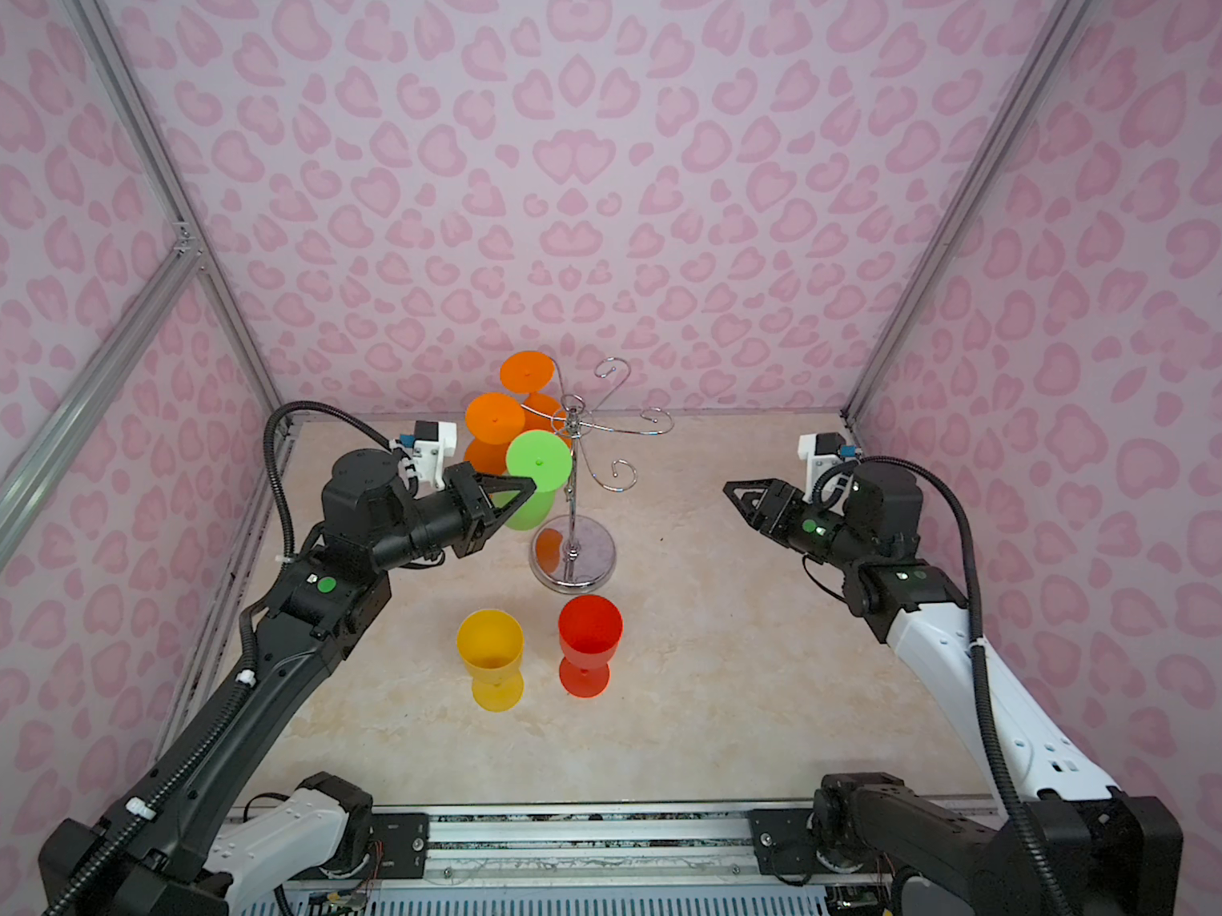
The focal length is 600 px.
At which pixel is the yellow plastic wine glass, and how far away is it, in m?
(488, 640), 0.804 m
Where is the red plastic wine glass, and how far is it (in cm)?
(589, 628), 76.4 cm
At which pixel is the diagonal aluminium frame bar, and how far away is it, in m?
(66, 432), 0.672 m
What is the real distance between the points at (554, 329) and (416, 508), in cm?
61.8
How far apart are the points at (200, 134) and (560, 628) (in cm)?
84.9
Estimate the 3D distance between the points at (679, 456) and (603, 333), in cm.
28.0
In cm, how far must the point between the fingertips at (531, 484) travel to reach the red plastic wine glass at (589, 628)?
22.2
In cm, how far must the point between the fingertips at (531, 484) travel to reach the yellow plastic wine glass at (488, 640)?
25.9
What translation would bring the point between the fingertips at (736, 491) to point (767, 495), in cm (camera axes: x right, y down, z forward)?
1.5, 0.2, -7.0
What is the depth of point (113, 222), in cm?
79.3
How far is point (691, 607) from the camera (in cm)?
96.1
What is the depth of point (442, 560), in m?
0.604
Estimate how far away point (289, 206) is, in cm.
93.0
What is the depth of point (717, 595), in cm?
98.0
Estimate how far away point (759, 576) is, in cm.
100.1
